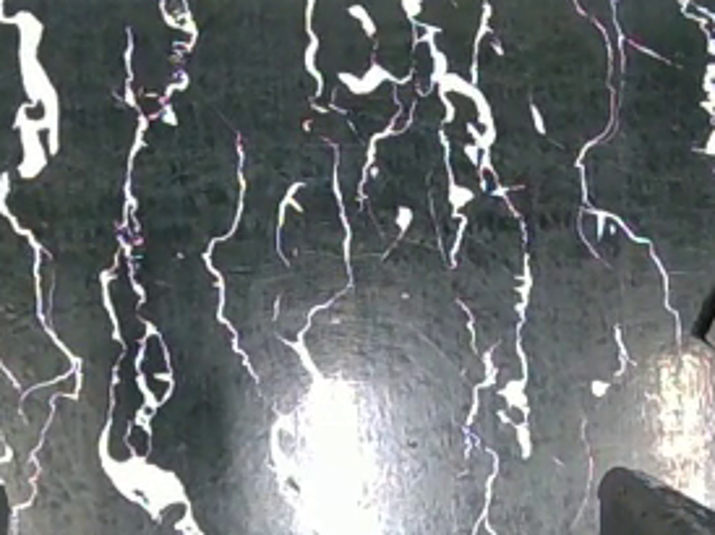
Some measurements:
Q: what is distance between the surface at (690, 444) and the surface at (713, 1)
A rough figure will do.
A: 16 cm.
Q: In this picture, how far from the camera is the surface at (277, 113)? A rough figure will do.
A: 34 cm.
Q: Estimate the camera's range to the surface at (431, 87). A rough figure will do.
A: 35 cm.
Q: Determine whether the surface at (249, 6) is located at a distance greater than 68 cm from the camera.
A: Nope.
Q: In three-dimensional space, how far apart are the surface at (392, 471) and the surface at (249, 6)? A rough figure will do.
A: 16 cm.
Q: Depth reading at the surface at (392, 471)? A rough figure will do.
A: 34 cm.
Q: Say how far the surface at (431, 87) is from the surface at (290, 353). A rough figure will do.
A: 10 cm.
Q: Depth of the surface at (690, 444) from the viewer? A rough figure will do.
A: 36 cm.
